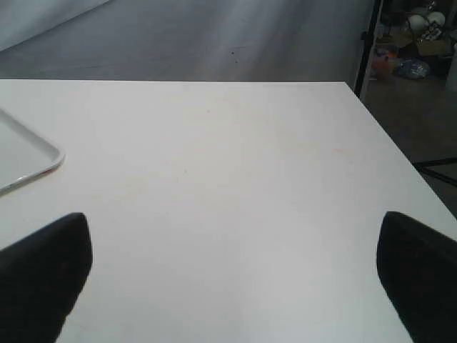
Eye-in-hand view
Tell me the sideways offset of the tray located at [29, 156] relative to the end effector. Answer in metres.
left by 0.256 m
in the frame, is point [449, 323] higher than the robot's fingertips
no
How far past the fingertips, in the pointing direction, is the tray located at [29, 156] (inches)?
13.2 in
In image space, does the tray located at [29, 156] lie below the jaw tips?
no
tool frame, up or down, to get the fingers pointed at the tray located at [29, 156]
down
